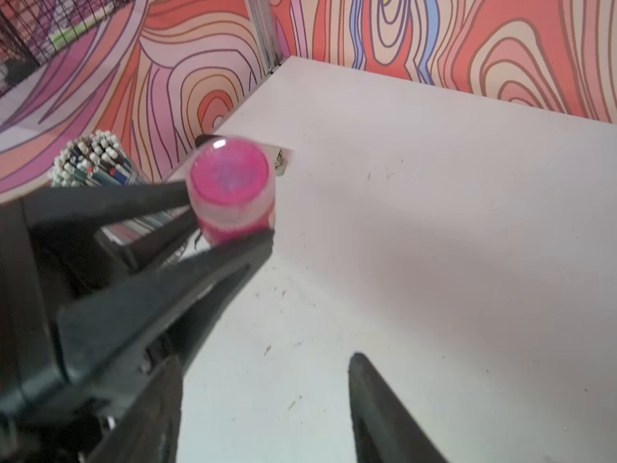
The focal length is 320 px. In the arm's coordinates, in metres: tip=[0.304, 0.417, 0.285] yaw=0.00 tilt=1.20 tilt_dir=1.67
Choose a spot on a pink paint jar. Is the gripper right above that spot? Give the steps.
Pink paint jar: at (231, 181)
Going straight down, the gripper lands at: (340, 453)
Offset right in the image ≈ -0.009 m
Offset up in the image ≈ 0.054 m
Image right, in the arm's axes = (cos(yaw), sin(yaw)) = (cos(0.00), sin(0.00)) = (1.000, 0.000)
Image up, in the arm's axes = (-sin(yaw), cos(yaw)) = (0.000, 1.000)
Move = offset right × image right + offset up × image up = -0.009 × (1.000, 0.000) + 0.054 × (0.000, 1.000) = (-0.009, 0.054) m
Target = tip + move = (0.304, 0.417) + (-0.009, 0.054) = (0.295, 0.471) m
Distance to move = √((-0.009)² + 0.054²) = 0.055 m
Lined up (within 0.02 m)? 0.055 ≥ 0.02, so no
